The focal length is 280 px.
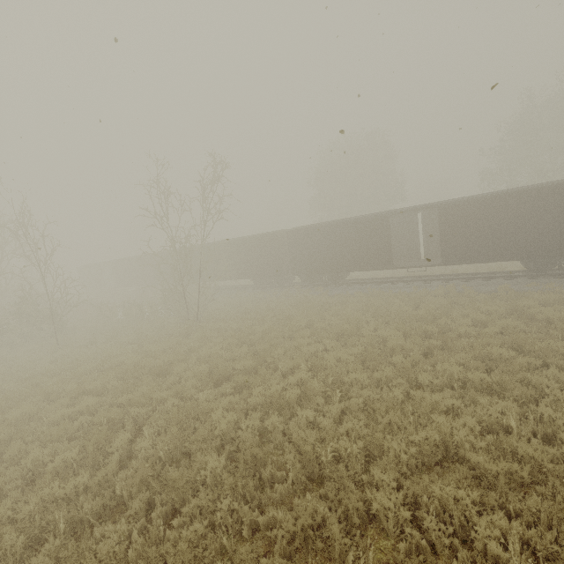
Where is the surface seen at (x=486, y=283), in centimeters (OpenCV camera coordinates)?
(1170, 8, 1617)

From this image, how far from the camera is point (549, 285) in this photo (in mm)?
14008

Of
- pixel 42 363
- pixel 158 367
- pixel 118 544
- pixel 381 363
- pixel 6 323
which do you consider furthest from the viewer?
pixel 6 323

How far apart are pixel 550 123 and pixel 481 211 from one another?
25092 millimetres

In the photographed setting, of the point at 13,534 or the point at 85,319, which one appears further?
the point at 85,319

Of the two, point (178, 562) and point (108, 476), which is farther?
point (108, 476)

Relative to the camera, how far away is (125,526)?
456cm

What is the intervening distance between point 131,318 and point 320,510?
803 inches

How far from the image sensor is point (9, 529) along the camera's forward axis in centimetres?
438

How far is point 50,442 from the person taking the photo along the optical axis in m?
7.13

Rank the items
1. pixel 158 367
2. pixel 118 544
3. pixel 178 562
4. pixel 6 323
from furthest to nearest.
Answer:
pixel 6 323
pixel 158 367
pixel 118 544
pixel 178 562

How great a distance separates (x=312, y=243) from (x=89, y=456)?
1798 centimetres

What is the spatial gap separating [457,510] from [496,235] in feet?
52.0

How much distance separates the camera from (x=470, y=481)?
14.8 ft

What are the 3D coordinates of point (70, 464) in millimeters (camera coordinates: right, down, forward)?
(-4641, 4005, 6176)

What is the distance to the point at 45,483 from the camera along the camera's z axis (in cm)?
553

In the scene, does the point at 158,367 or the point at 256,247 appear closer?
the point at 158,367

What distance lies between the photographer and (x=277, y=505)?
4.91m

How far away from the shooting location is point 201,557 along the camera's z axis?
3865 millimetres

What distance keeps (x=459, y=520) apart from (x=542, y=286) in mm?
15192

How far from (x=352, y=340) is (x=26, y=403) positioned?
11626mm
